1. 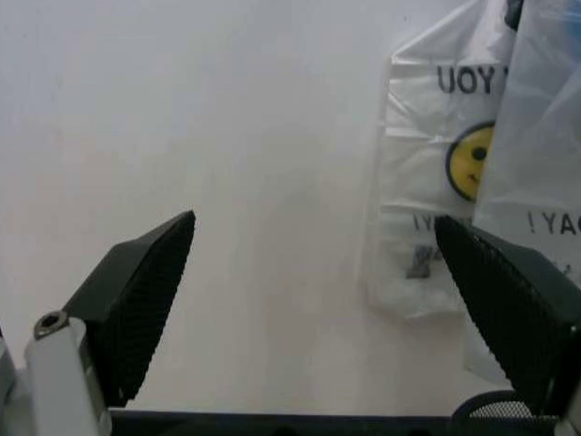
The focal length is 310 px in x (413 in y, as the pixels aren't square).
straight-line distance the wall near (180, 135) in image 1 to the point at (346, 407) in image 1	0.506 meters
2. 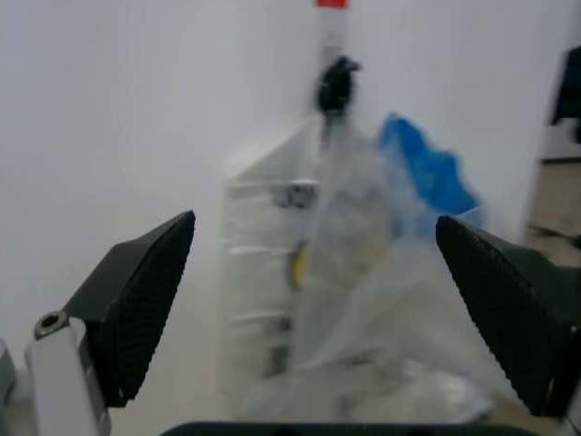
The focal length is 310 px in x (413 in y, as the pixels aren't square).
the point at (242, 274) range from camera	0.474 meters
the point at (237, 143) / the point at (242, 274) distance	0.150 meters
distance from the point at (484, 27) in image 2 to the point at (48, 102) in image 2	0.685 meters
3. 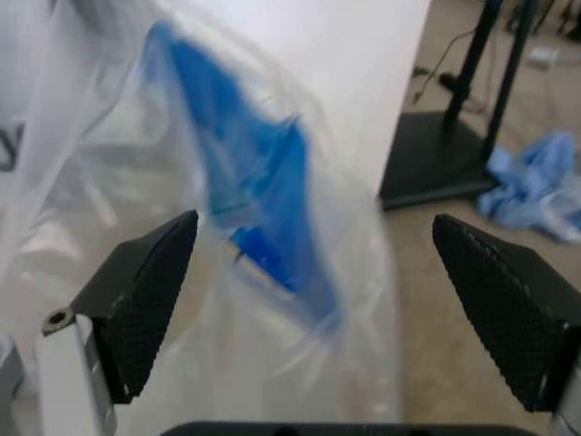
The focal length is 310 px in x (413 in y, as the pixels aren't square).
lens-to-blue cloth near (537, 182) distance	1.163 meters
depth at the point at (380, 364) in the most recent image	0.728 meters
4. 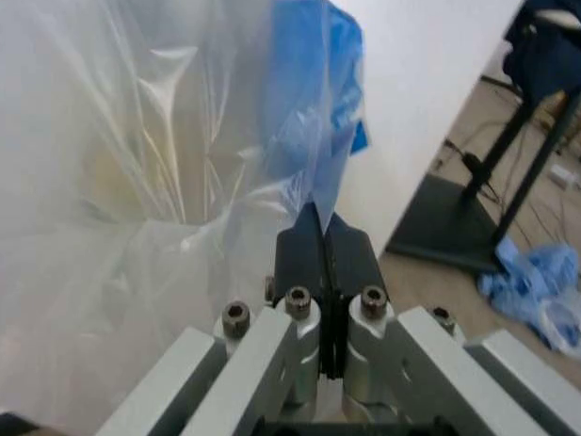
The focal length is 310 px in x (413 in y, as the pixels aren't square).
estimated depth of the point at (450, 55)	0.542 meters
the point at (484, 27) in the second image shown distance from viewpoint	0.549 meters
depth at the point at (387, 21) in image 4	0.432 meters
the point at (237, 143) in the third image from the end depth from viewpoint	0.448 meters
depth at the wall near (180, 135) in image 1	0.494 meters
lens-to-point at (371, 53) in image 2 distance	0.488 meters
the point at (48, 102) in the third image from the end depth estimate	0.365 meters
